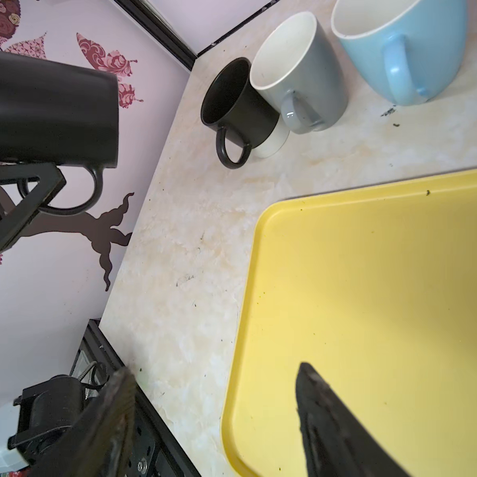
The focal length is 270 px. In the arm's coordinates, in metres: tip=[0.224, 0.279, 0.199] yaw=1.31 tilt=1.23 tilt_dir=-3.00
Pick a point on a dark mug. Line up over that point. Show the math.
Dark mug: pixel (236, 111)
Where the gripper would land: (397, 404)
Error right in the picture: about -0.049 m
Error up in the picture: about 0.278 m
Picture right, in the arm's axes = (cos(yaw), sin(yaw)) = (cos(1.31), sin(1.31)) = (0.258, 0.966)
Picture up, in the arm's axes = (-sin(yaw), cos(yaw)) = (-0.966, 0.258)
Move = error right * picture right + error up * picture up = -0.049 * (0.258, 0.966) + 0.278 * (-0.966, 0.258) = (-0.281, 0.024) m
New position = tip + move = (0.224, 0.279) + (-0.281, 0.024) = (-0.057, 0.303) m
Distance to move = sqrt((-0.281)^2 + 0.024^2) = 0.282 m
Lined up before moving (within 0.02 m)? 0.282 >= 0.02, so no
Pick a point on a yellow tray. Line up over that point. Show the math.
Yellow tray: pixel (432, 285)
Where the gripper would land: (397, 404)
Error right in the picture: about 0.049 m
Error up in the picture: about 0.072 m
Picture right, in the arm's axes = (cos(yaw), sin(yaw)) = (cos(1.31), sin(1.31)) = (0.258, 0.966)
Picture up, in the arm's axes = (-sin(yaw), cos(yaw)) = (-0.966, 0.258)
Move = error right * picture right + error up * picture up = 0.049 * (0.258, 0.966) + 0.072 * (-0.966, 0.258) = (-0.057, 0.066) m
New position = tip + move = (0.224, 0.279) + (-0.057, 0.066) = (0.167, 0.345) m
Distance to move = sqrt((-0.057)^2 + 0.066^2) = 0.087 m
Lined up before moving (within 0.02 m)? 0.087 >= 0.02, so no
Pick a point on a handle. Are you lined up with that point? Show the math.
Handle: pixel (408, 96)
Where the gripper would land: (397, 404)
Error right in the picture: about 0.091 m
Error up in the picture: about 0.175 m
Picture right, in the arm's axes = (cos(yaw), sin(yaw)) = (cos(1.31), sin(1.31)) = (0.258, 0.966)
Picture up, in the arm's axes = (-sin(yaw), cos(yaw)) = (-0.966, 0.258)
Move = error right * picture right + error up * picture up = 0.091 * (0.258, 0.966) + 0.175 * (-0.966, 0.258) = (-0.146, 0.133) m
New position = tip + move = (0.224, 0.279) + (-0.146, 0.133) = (0.078, 0.412) m
Distance to move = sqrt((-0.146)^2 + 0.133^2) = 0.197 m
Lined up (within 0.02 m)? 0.197 >= 0.02, so no
